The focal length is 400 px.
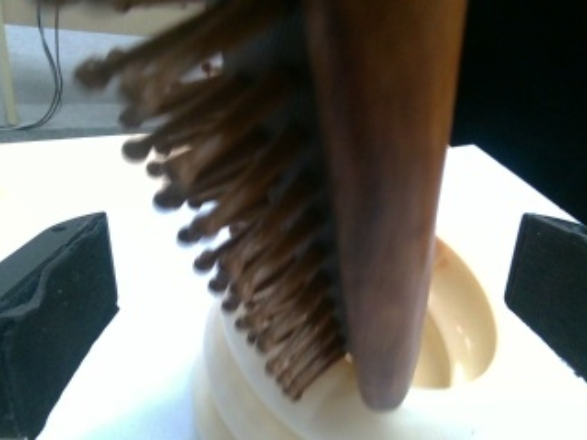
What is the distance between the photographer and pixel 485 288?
5.61 inches

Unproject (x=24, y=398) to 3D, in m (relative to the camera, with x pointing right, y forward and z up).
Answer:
(-0.041, 0.057, -0.027)

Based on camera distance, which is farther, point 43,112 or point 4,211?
point 43,112

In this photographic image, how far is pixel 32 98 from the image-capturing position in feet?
4.197

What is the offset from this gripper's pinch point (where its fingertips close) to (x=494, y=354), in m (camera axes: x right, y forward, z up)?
(0.058, 0.011, -0.035)

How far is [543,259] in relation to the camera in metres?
0.087

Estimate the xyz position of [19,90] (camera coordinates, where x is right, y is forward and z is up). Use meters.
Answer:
(-0.922, 1.264, 0.436)

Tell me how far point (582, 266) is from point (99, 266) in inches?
3.81

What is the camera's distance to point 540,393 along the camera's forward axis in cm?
25.3

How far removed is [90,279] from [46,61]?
4.744ft

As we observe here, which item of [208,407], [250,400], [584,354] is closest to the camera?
[584,354]

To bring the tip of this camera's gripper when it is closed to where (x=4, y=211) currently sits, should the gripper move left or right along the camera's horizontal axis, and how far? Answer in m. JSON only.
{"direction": "left", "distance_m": 0.175}

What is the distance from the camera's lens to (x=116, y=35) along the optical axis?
4.192ft

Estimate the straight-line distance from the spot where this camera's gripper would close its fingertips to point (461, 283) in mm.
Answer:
69

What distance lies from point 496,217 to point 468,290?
288 millimetres

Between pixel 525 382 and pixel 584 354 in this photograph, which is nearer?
pixel 584 354

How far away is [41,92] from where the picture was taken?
126.9 cm

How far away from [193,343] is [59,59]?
135.6 cm

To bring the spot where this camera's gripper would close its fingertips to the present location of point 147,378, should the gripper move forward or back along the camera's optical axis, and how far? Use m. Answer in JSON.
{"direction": "forward", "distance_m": 0.065}

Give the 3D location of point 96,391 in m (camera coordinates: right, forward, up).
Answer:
(-0.086, 0.167, -0.075)

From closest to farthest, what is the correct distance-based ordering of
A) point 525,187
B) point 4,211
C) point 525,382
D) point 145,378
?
point 145,378
point 4,211
point 525,382
point 525,187

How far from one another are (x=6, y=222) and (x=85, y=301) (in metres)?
0.185

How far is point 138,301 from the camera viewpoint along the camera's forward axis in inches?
8.07

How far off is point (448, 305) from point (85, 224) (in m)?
0.122

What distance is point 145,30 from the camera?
127.1cm

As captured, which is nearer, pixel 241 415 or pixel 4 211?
pixel 241 415

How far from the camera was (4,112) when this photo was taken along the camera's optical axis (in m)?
1.268
